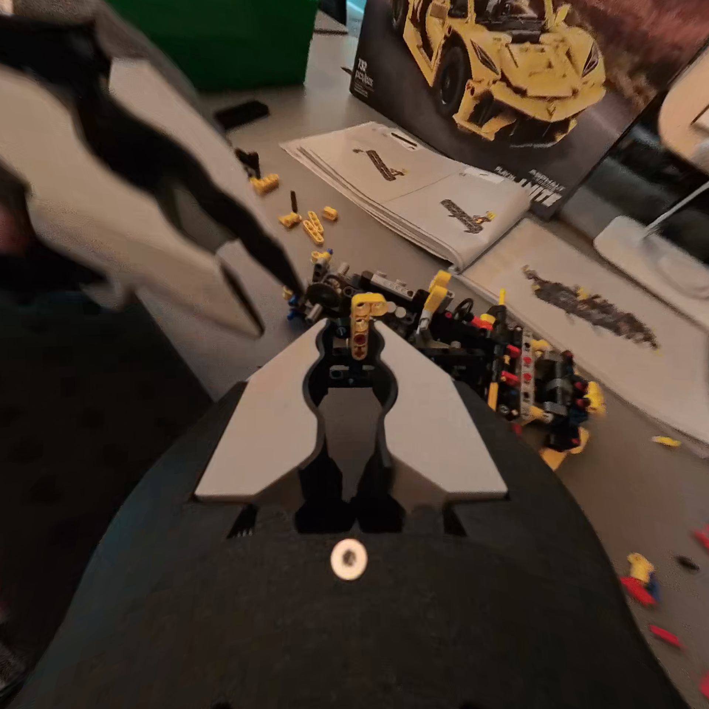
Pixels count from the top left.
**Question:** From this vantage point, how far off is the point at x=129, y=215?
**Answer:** 8.4 centimetres, roughly.

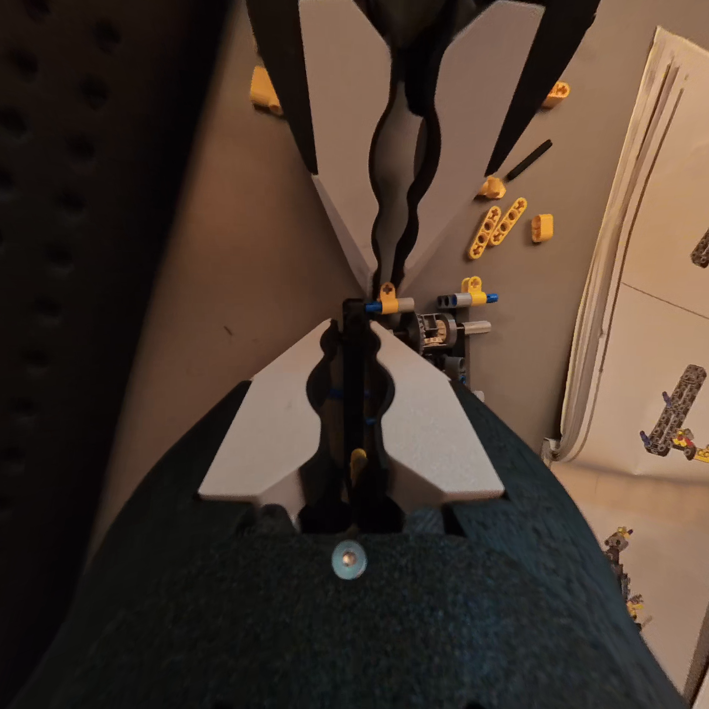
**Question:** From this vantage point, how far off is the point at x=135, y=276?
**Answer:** 13.5 centimetres, roughly.

